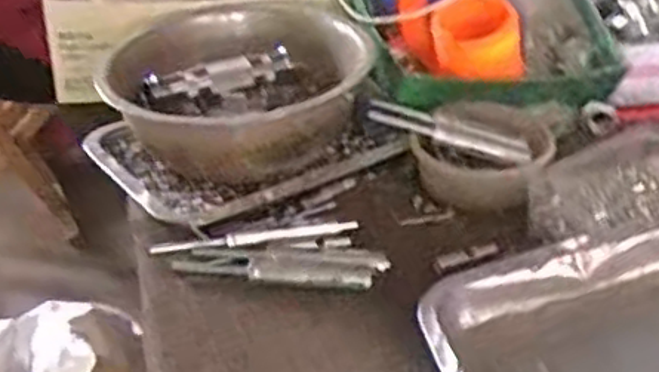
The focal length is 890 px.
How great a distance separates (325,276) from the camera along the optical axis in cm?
63.5

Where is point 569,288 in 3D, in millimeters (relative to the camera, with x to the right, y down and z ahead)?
(160, 68, 591)

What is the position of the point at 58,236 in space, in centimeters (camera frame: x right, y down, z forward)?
(-47.7, 8.8, 156.3)

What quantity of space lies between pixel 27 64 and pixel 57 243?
1.282 ft

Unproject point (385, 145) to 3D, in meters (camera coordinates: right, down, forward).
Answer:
(0.048, -0.034, 0.750)

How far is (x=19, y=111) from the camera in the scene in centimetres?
149.1

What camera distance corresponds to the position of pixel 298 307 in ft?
2.017

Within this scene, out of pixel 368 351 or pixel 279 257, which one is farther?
pixel 279 257

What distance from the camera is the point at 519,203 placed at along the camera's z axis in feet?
2.191

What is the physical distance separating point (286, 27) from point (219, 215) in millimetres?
232

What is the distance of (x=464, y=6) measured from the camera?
0.762 metres

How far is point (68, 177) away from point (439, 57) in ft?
3.092

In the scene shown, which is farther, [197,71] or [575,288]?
[197,71]

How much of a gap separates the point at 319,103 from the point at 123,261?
3.311 ft

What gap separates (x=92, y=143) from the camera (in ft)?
2.411

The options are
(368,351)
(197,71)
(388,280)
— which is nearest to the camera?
(368,351)

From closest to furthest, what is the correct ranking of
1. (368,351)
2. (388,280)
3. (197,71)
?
(368,351), (388,280), (197,71)

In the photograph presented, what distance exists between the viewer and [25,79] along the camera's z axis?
132.9 cm

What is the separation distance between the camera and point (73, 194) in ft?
5.041

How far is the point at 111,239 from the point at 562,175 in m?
1.043

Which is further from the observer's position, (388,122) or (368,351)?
(388,122)

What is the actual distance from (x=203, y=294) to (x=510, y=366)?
0.714 ft

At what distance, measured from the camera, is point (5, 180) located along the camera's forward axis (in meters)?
1.557
